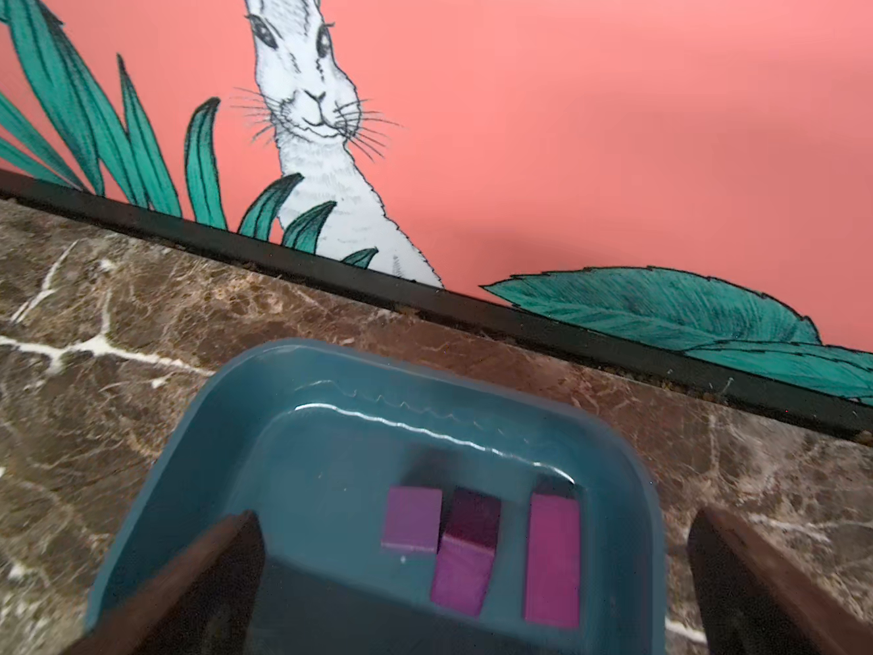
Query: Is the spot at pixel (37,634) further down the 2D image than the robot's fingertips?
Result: yes
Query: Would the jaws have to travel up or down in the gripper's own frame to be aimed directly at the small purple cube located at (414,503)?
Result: down
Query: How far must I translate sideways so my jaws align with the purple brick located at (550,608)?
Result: right 4.2 centimetres
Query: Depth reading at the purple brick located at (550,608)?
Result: ~23.3 centimetres
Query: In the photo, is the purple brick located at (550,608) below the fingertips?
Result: yes
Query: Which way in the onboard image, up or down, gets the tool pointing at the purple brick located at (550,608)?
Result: down
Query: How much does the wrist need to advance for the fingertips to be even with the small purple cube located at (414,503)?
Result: ~10.4 centimetres
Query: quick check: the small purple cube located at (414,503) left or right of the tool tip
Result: left
